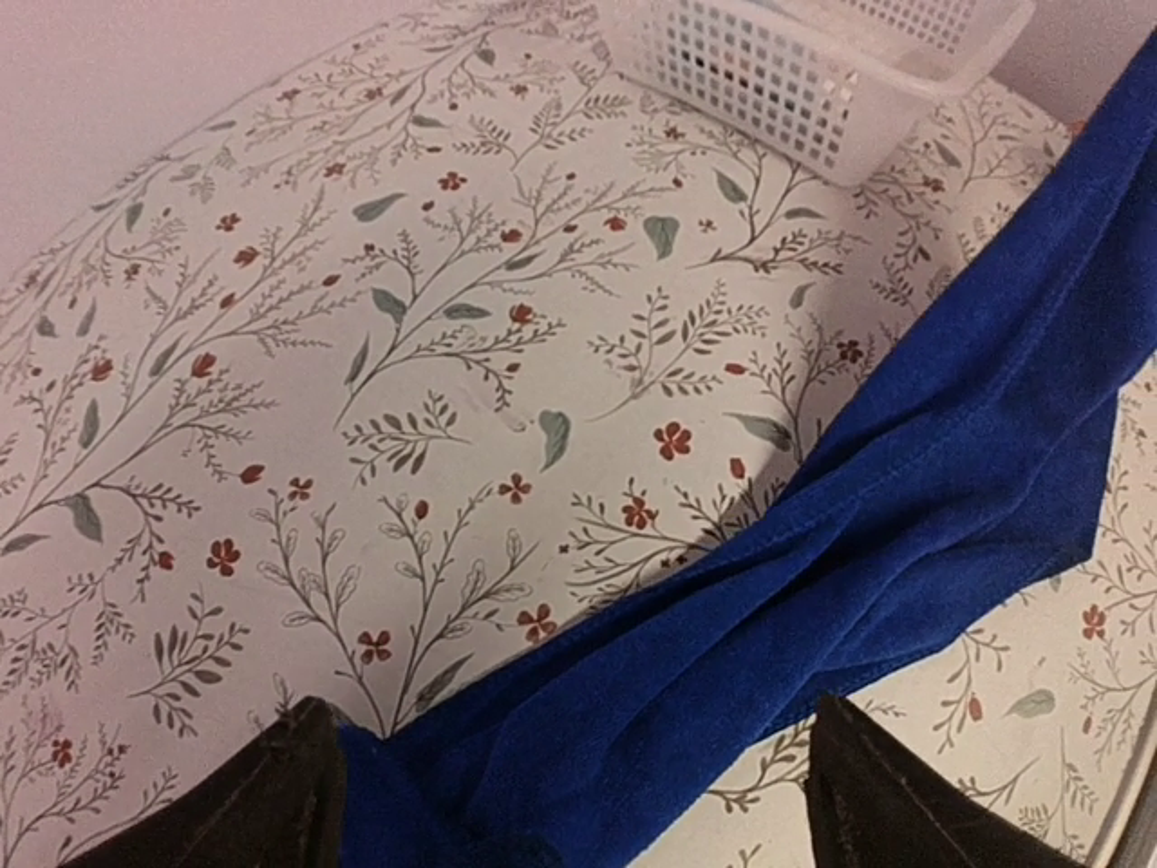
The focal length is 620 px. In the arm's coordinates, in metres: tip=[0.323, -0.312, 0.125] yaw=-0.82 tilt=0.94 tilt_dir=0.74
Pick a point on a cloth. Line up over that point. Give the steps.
Cloth: at (950, 489)
Spot straight below the gripper: (571, 735)
Gap right in the image ≈ 0.165 m
Gap up in the image ≈ 0.088 m
Image right, in the arm's axes = (cos(yaw), sin(yaw)) = (cos(-0.82), sin(-0.82)) = (0.682, -0.731)
Image up, in the arm's axes = (-sin(yaw), cos(yaw)) = (0.731, 0.682)
Move = gap right · image right + gap up · image up = 0.165 · (0.682, -0.731) + 0.088 · (0.731, 0.682) = (0.177, -0.061) m
Goal = tip + move = (0.323, -0.312) + (0.177, -0.061) = (0.500, -0.373) m
Distance to move = √(0.177² + (-0.061)²) = 0.187 m
Already lined up (within 0.02 m)? 0.187 ≥ 0.02, so no
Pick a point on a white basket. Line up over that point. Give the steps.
White basket: at (828, 80)
Spot straight below the gripper: (571, 735)
Gap right in the image ≈ 0.132 m
Gap up in the image ≈ 0.279 m
Image right, in the arm's axes = (cos(yaw), sin(yaw)) = (cos(-0.82), sin(-0.82)) = (0.682, -0.731)
Image up, in the arm's axes = (-sin(yaw), cos(yaw)) = (0.731, 0.682)
Move = gap right · image right + gap up · image up = 0.132 · (0.682, -0.731) + 0.279 · (0.731, 0.682) = (0.294, 0.094) m
Goal = tip + move = (0.323, -0.312) + (0.294, 0.094) = (0.617, -0.218) m
Distance to move = √(0.294² + 0.094²) = 0.309 m
Already lined up (within 0.02 m)? 0.309 ≥ 0.02, so no
